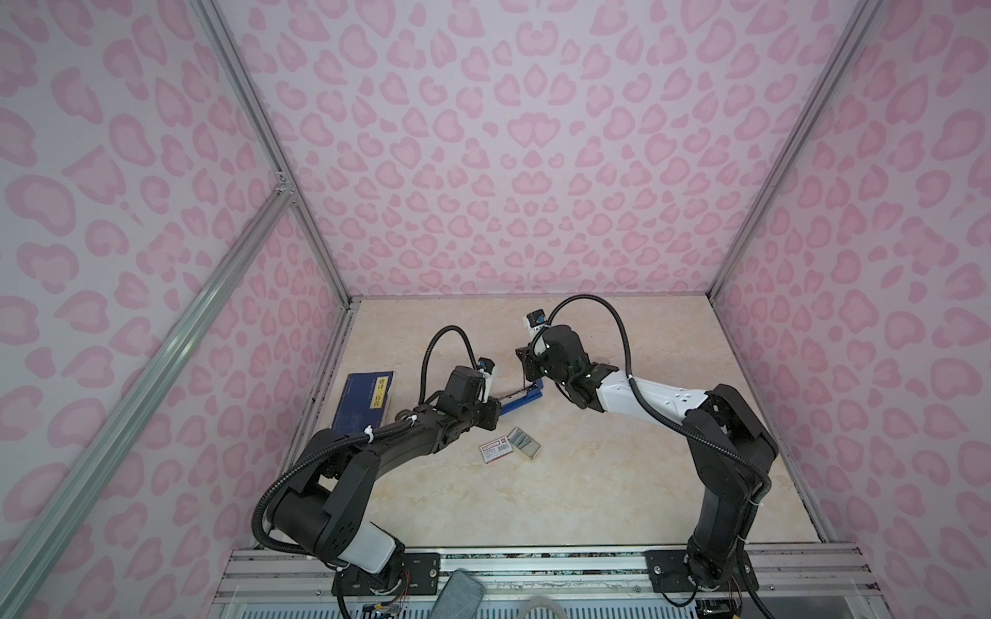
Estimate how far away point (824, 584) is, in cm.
73.9
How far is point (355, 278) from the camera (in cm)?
120.0
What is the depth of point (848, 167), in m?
0.787
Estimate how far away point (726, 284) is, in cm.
121.2
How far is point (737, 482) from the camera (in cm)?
47.9
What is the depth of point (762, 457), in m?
0.501
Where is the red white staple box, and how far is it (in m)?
(492, 451), 0.899 m
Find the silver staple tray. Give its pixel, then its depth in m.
(517, 436), 0.927 m
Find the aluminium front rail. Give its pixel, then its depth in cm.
(835, 570), 76.9 cm
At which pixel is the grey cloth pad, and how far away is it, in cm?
(461, 587), 70.5 cm
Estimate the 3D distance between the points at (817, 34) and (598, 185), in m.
0.486
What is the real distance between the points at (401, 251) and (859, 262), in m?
1.079
